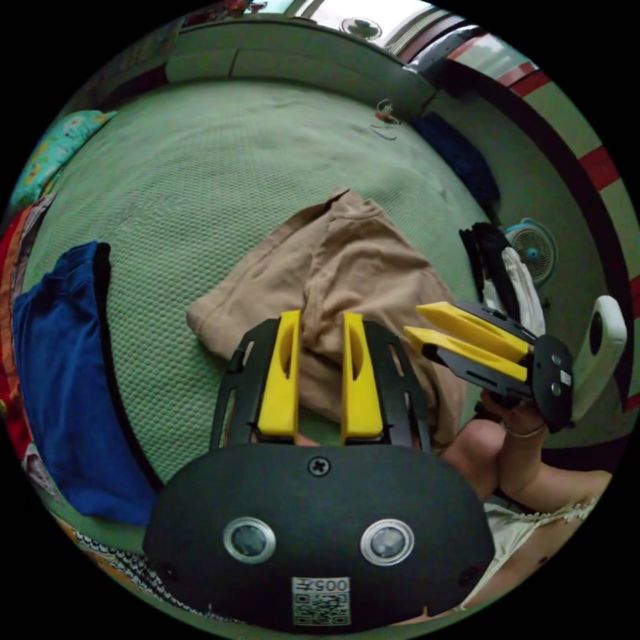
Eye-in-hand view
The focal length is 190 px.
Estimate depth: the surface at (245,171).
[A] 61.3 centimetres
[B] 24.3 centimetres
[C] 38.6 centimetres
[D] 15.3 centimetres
B
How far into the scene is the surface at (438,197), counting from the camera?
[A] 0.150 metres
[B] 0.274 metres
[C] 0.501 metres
C
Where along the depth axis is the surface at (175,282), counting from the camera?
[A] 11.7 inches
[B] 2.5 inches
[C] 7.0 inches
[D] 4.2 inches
C
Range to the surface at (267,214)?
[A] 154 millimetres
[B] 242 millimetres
B
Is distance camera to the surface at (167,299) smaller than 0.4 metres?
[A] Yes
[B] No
A
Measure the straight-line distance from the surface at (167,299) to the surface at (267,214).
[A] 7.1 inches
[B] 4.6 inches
A
